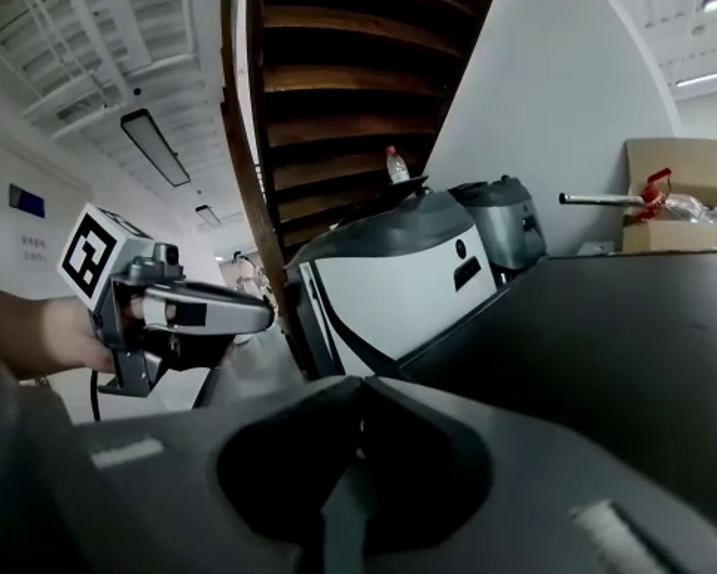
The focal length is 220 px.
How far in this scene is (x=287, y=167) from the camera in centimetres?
122.0

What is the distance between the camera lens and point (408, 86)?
102.3 cm

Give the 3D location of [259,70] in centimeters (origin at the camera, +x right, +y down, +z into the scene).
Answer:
(-41.0, -86.8, 63.1)

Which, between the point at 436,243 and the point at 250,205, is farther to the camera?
the point at 250,205

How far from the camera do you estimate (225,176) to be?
2764 mm

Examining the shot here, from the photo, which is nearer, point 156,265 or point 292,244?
point 156,265

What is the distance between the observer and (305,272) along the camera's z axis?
69.2 centimetres

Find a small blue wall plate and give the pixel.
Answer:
(26,201)

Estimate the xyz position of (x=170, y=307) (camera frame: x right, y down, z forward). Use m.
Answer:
(-0.152, 0.019, 0.152)

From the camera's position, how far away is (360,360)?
1.994 feet

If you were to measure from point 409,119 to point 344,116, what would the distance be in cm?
51.3

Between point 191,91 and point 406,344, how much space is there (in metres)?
2.266

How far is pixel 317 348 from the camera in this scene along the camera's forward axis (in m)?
0.868

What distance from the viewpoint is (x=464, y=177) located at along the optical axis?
1439 millimetres

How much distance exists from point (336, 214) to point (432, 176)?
86.4cm

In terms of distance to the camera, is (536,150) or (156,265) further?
(536,150)

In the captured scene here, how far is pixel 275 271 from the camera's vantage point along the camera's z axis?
59.64 inches

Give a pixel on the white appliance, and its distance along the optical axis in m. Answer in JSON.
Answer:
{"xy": [393, 280], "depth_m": 0.488}

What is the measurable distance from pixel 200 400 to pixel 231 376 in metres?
0.482
